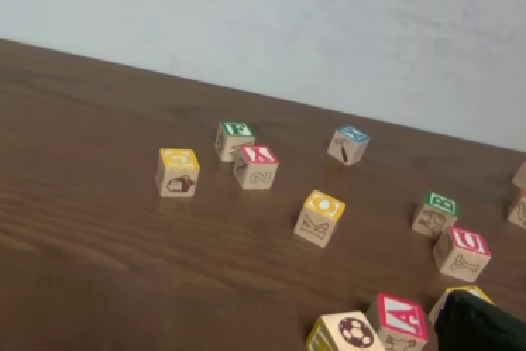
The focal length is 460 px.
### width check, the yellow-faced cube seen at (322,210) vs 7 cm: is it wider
No.

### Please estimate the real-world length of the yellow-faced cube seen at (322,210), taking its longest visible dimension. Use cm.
Roughly 4.1 cm.

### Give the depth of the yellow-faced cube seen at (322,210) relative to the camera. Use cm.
Roughly 36.9 cm.

